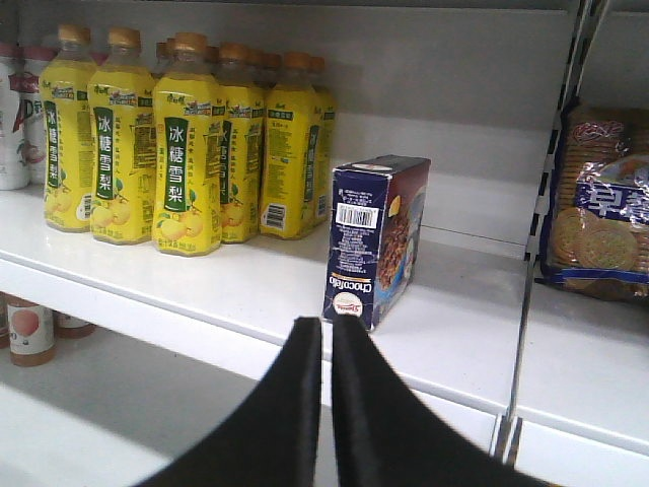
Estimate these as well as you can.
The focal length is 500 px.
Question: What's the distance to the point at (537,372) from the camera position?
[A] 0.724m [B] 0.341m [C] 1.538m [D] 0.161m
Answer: [B] 0.341m

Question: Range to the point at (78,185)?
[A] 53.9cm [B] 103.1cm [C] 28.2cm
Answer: [A] 53.9cm

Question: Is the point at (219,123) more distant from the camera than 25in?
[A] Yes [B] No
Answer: [B] No

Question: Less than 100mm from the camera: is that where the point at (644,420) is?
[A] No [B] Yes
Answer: [A] No

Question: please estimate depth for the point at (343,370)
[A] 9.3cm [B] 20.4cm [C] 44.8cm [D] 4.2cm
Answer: [A] 9.3cm

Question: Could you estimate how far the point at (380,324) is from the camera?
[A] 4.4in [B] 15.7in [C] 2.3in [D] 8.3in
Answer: [B] 15.7in

